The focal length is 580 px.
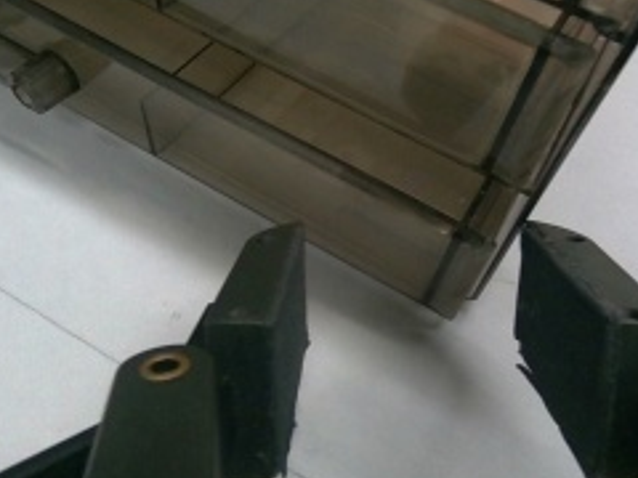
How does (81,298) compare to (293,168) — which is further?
(81,298)

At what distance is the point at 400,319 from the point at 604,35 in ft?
0.239

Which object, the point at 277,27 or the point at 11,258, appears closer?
the point at 277,27

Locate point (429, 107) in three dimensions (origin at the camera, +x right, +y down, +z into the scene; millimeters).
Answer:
(19, -22, 97)

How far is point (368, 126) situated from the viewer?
0.104 metres

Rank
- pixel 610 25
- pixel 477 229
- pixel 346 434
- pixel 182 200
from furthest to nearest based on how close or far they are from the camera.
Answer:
pixel 182 200
pixel 346 434
pixel 477 229
pixel 610 25

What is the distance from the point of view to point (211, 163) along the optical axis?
133 mm

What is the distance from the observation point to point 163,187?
14.1 centimetres

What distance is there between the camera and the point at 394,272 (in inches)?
4.83

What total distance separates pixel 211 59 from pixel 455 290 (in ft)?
0.220

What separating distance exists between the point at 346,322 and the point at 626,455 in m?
0.064

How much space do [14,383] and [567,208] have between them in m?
0.132

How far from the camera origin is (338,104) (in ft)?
0.346

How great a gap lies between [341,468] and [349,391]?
0.015 m

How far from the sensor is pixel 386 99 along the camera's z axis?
0.101 meters

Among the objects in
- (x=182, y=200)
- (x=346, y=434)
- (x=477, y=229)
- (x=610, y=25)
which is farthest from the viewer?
(x=182, y=200)

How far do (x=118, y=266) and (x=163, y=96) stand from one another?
38 mm

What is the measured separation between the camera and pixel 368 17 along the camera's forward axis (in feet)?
0.300

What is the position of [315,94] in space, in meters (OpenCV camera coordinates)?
(-0.001, -0.027, 0.106)

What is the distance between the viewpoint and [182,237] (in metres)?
0.134

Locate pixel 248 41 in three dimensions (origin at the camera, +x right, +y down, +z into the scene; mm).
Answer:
(-13, -38, 111)

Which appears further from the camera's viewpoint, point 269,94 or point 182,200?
point 182,200

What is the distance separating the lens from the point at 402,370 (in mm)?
120
